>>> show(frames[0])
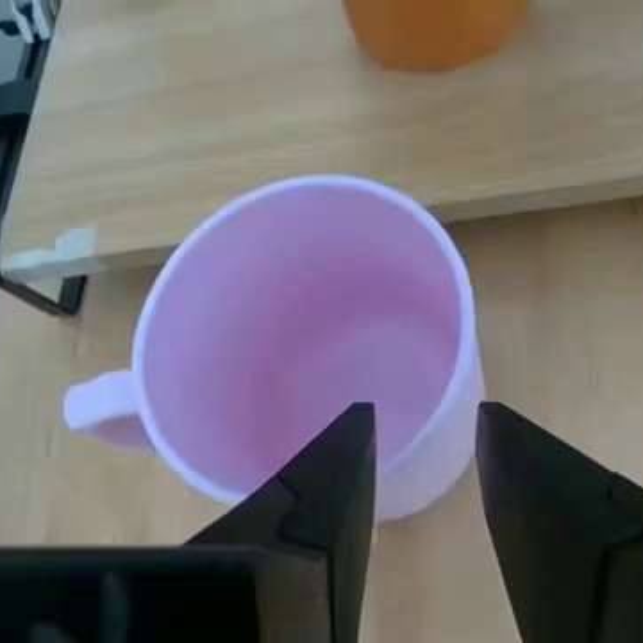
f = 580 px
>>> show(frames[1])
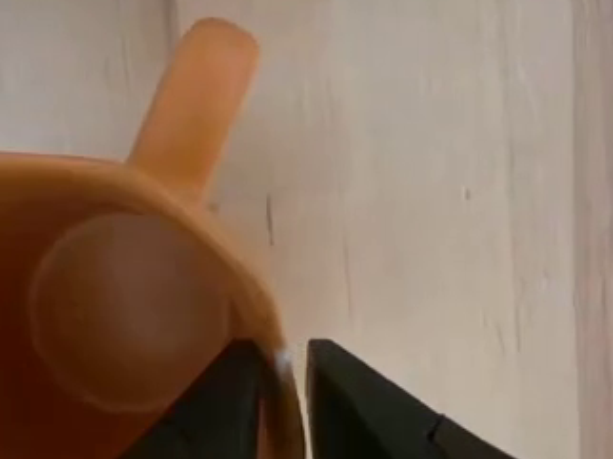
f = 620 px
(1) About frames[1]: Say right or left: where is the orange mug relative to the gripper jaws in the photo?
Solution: Left
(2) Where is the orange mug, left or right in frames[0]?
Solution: Right
